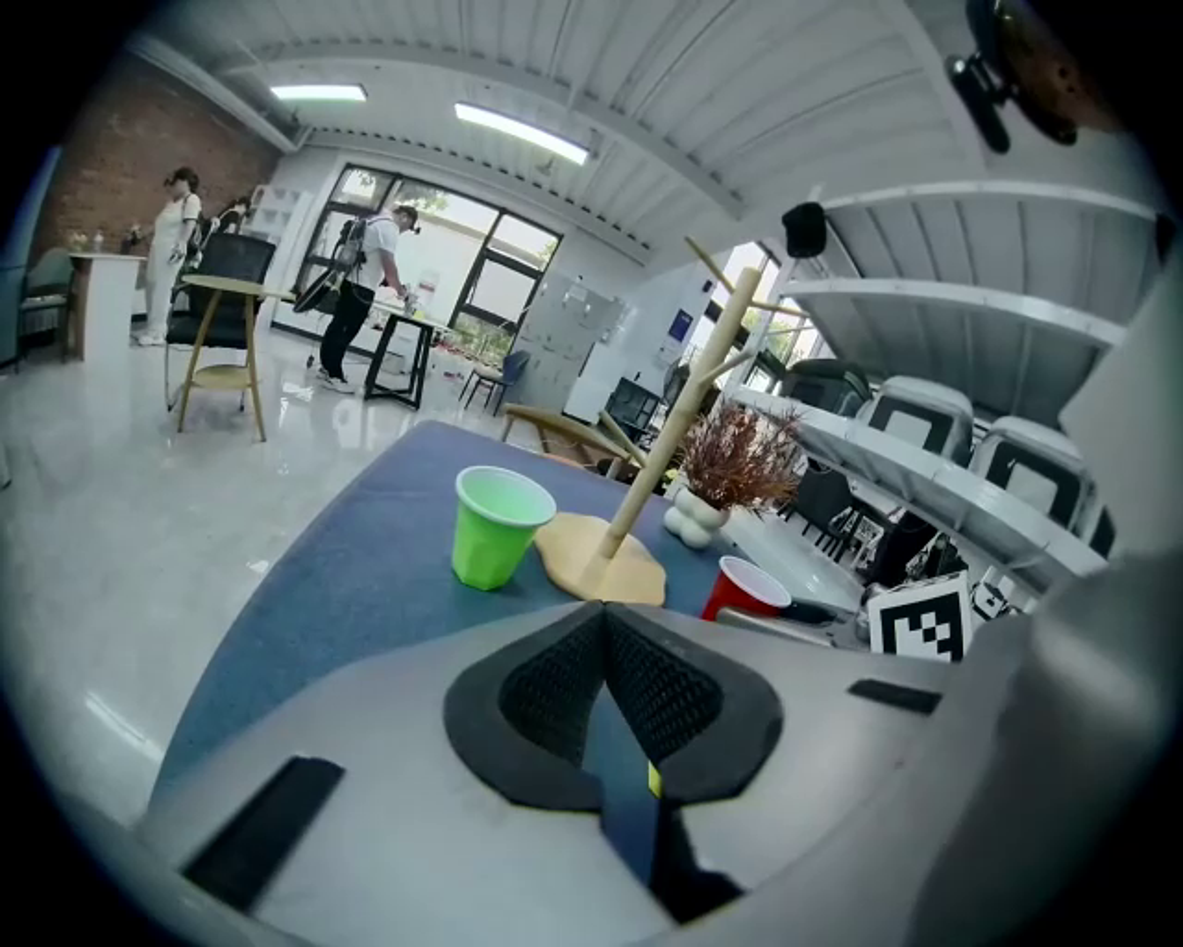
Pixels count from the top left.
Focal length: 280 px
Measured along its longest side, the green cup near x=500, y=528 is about 0.094 m.
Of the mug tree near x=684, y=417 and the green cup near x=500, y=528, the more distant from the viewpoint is the mug tree.
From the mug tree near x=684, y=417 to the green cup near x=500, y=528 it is 0.187 m.
